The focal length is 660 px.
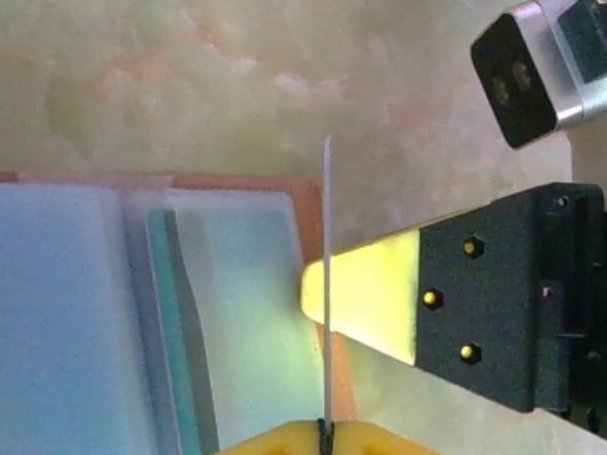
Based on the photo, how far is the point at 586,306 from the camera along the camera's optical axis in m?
0.178

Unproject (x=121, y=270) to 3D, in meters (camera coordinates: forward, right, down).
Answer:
(0.154, -0.042, 0.010)

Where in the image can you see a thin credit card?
[328, 228]

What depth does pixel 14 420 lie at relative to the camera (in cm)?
13.0

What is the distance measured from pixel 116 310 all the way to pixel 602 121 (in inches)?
5.89

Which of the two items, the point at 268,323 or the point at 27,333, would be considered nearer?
the point at 27,333

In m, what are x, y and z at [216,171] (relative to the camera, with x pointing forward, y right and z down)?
(0.194, -0.026, -0.017)

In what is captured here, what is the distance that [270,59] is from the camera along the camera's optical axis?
0.715 feet

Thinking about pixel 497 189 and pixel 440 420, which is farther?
pixel 497 189

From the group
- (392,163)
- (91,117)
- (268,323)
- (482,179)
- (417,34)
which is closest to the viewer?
(91,117)

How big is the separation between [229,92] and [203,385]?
8.9 cm

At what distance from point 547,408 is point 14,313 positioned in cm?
13.6

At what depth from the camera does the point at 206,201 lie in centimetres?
18.1

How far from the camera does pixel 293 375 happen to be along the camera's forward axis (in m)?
0.195

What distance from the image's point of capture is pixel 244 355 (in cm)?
18.1

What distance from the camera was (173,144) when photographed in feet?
0.605

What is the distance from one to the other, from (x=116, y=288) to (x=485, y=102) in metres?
0.238

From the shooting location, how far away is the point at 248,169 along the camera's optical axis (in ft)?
0.670
